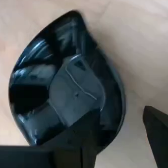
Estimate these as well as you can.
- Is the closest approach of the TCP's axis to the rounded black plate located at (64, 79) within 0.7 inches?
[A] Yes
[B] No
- B
